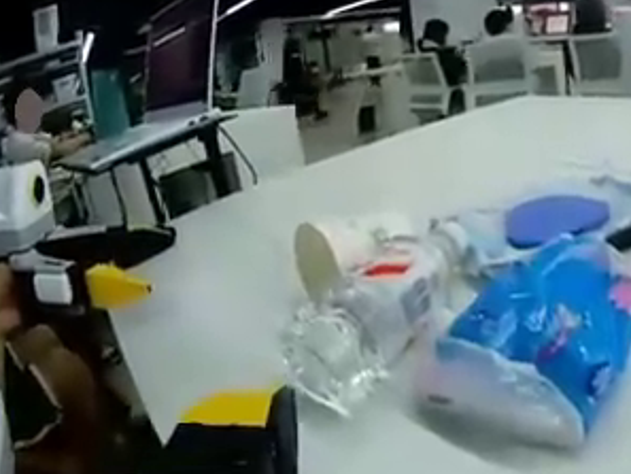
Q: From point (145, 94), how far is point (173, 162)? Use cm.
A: 99.1 cm
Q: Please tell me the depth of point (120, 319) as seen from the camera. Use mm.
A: 444 mm
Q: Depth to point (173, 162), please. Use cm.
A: 192.5 cm
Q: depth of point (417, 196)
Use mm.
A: 570 mm
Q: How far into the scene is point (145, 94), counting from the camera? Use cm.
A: 96.3 cm
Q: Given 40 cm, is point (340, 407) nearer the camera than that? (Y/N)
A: Y
